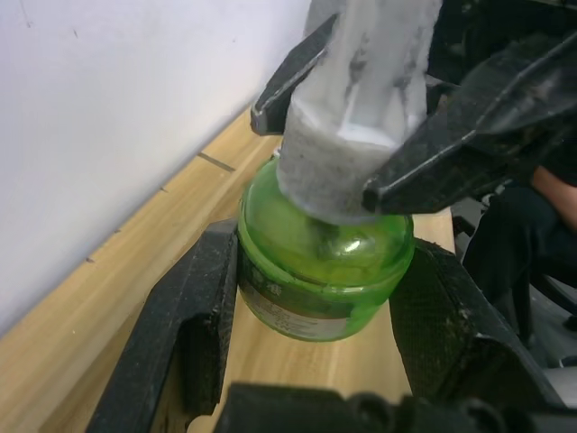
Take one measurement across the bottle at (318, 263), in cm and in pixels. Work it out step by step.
True span ≈ 3.6 cm
Opposite edges: (238, 227), (389, 295)
Span in the image = sqrt((389 - 238)^2 + (295 - 227)^2) = 166 px
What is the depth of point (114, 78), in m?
0.273
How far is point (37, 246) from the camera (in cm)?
24.2
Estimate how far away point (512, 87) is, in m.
0.063
